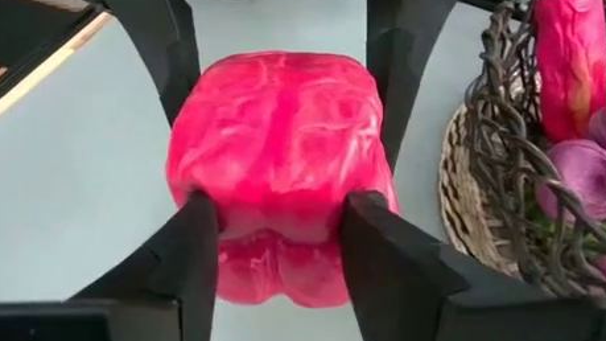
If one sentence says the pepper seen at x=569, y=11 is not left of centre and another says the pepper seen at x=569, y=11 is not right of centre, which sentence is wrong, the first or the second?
the second
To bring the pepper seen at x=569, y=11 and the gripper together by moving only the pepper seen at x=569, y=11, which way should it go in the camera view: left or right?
left
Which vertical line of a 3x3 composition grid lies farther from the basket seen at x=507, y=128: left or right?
left
